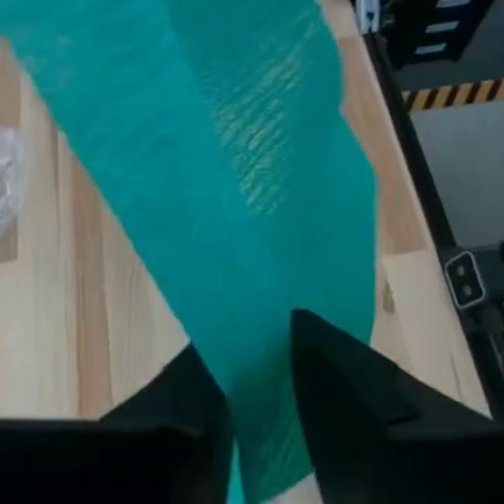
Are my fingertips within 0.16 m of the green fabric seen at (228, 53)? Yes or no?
Yes
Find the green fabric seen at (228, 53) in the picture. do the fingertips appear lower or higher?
Lower
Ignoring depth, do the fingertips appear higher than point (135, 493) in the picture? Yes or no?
Yes
